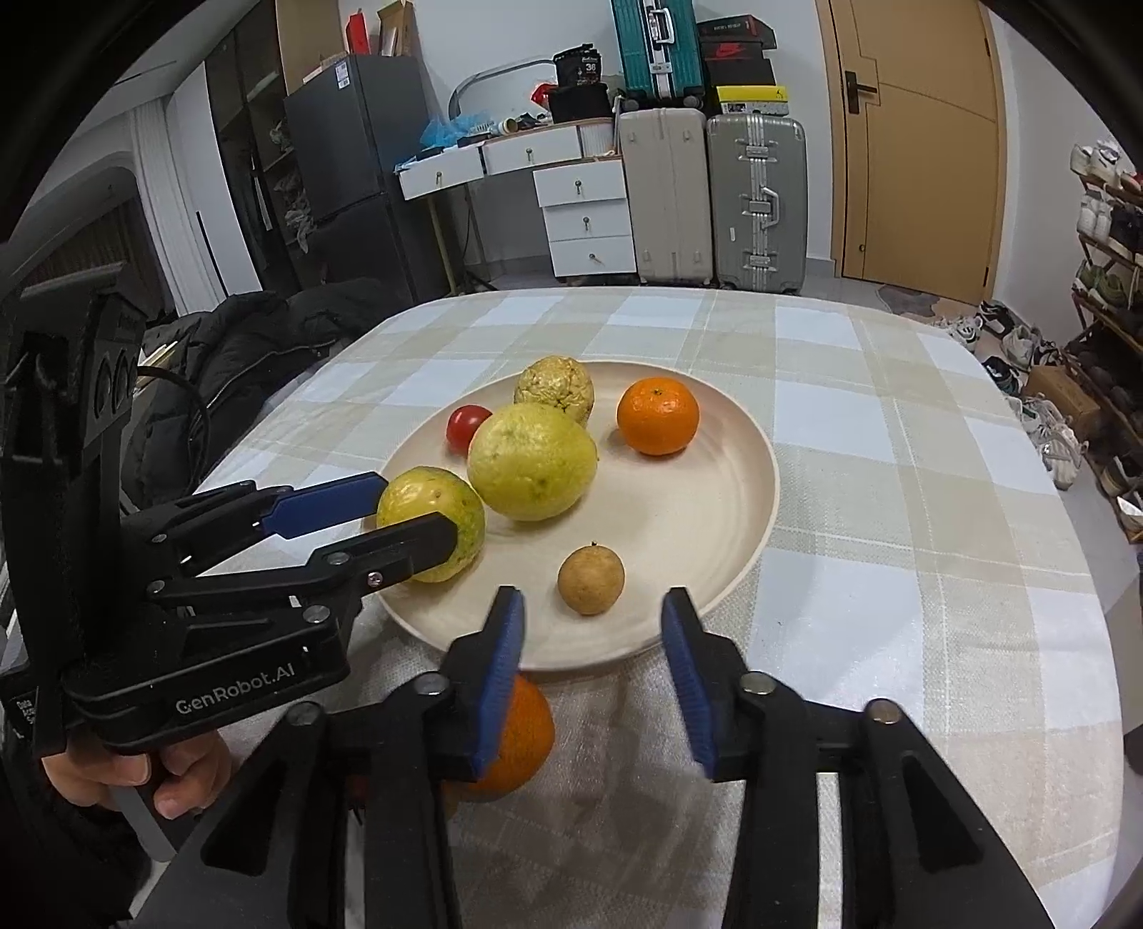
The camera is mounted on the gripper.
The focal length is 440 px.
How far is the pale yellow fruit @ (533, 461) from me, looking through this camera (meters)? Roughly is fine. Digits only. 0.18
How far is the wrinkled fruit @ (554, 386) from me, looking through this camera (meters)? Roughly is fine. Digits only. 0.24
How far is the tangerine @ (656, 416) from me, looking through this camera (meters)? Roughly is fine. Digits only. 0.23
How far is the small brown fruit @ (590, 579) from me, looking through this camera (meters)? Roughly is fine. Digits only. 0.17
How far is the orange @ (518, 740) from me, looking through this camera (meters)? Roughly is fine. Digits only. 0.12
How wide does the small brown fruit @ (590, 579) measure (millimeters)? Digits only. 29
